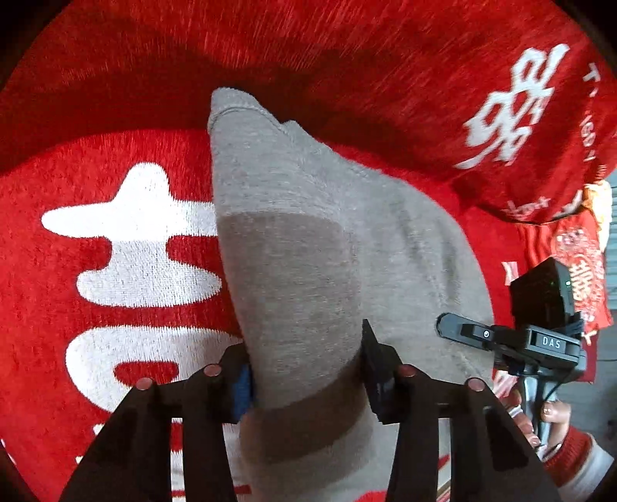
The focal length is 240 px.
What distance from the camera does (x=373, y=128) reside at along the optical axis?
16.1 cm

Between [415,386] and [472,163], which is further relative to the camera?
[472,163]

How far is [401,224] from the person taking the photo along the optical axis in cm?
18.9

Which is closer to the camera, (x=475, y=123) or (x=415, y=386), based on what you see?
(x=415, y=386)

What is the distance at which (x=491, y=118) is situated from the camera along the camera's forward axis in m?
0.134

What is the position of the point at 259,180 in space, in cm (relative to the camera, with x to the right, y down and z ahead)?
(-2.2, -3.6, 9.8)

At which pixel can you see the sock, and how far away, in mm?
(308,239), 99 mm

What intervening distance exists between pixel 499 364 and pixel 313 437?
0.223 metres

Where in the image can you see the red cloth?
(115,97)

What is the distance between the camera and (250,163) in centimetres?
9.9

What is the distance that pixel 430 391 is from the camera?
0.063 meters

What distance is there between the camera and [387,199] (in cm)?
19.3

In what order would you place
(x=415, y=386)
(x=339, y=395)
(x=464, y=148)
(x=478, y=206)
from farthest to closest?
(x=478, y=206) → (x=464, y=148) → (x=339, y=395) → (x=415, y=386)

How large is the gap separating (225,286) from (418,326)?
0.144 m

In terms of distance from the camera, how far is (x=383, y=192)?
194 mm

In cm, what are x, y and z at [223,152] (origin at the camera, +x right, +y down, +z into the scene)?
(-4.1, -5.2, 10.0)

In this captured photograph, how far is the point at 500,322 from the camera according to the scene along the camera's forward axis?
13.63 inches

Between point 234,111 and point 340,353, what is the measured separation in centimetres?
12.9

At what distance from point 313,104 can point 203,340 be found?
0.551 ft
